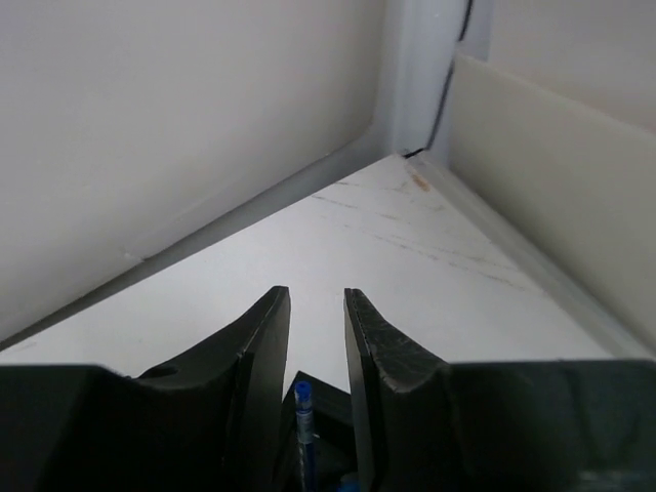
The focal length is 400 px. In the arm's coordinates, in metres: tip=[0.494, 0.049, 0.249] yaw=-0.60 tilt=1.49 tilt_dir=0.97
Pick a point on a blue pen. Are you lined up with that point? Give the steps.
Blue pen: at (303, 388)
Spot straight below the gripper: (316, 379)
Offset right in the picture ~ -0.006 m
Offset up in the picture ~ -0.009 m
Picture right, in the arm's axes = (cos(yaw), sin(yaw)) = (cos(-0.60), sin(-0.60)) = (0.825, -0.565)
Picture up, in the arm's axes = (-sin(yaw), cos(yaw)) = (0.565, 0.825)
Move = offset right * picture right + offset up * picture up = -0.006 * (0.825, -0.565) + (-0.009) * (0.565, 0.825) = (-0.010, -0.004) m
Target = tip + move = (0.494, 0.049) + (-0.010, -0.004) = (0.484, 0.045) m
Distance to move = sqrt((-0.010)**2 + (-0.004)**2) = 0.011 m
Lined up (within 0.02 m)? 0.011 < 0.02, so yes
